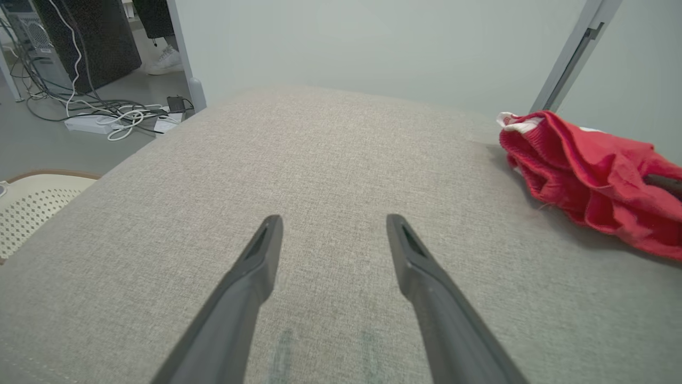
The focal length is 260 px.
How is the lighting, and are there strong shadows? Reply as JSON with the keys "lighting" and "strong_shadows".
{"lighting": "bright and even", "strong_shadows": false}
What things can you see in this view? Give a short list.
Gripper fingers, crumpled red fabric, grey textured surface, pale panels, cables, a perforated chair-like seat
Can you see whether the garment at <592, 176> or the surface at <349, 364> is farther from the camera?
That's the garment at <592, 176>.
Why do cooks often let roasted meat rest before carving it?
Resting helps the meat hold on to its juices, so less runs out when it is cut.
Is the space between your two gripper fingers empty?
Yes, nothing is between them.
